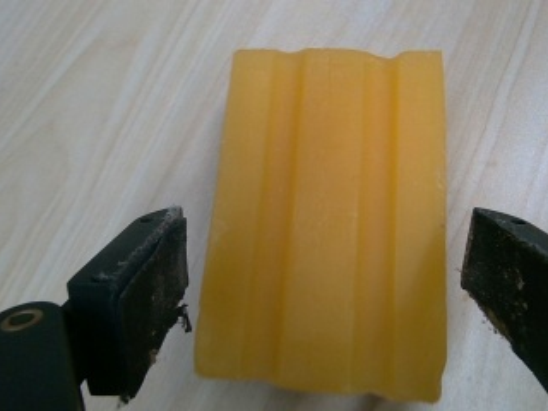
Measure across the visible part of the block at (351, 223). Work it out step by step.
Physical size ≈ 6.9 cm
Edges: (212, 219), (446, 227)
Size in the image = √((446 − 212)² + (227 − 219)²) = 234 px
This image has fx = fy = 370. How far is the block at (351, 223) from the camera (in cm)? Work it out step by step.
Depth = focal length × physical size ÷ size in the image = 370 × 6.9 ÷ 234 = 10.9 cm
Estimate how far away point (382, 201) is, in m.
0.111
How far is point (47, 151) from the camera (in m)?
0.161
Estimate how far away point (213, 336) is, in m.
0.106
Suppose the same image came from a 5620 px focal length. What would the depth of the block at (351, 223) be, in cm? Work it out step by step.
Depth = focal length × physical size ÷ size in the image = 5620 × 6.9 ÷ 234 = 165.7 cm
